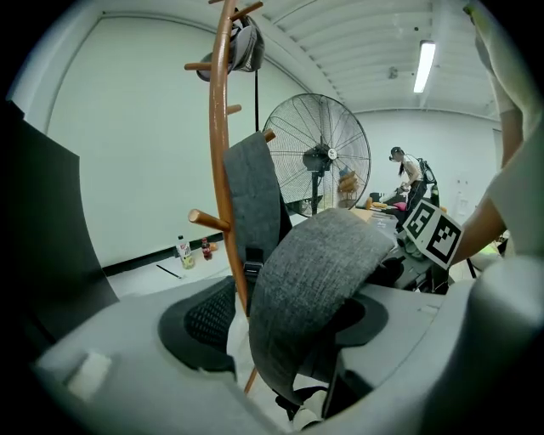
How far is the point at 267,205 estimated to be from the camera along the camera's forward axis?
0.603 feet

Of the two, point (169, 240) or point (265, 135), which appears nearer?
point (265, 135)

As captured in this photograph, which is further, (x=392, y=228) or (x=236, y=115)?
(x=392, y=228)

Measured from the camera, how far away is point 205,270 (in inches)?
29.49

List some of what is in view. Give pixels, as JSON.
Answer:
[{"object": "strap", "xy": [314, 280]}]

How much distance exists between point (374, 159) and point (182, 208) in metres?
3.629

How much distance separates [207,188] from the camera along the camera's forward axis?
3.075 feet

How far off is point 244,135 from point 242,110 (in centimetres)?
25.8

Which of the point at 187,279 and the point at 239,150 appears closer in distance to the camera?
the point at 239,150

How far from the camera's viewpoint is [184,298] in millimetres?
65

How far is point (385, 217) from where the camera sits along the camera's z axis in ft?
6.076

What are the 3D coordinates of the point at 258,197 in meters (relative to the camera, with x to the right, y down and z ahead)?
(-0.022, -0.025, 0.183)

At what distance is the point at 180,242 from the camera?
68.8 cm

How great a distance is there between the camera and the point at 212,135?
7.11 inches

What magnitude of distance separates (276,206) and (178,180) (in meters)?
0.923

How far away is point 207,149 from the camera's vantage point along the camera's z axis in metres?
0.881

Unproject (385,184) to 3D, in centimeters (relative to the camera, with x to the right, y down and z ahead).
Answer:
(257.3, -68.6, 237.1)

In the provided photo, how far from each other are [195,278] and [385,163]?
3757 mm
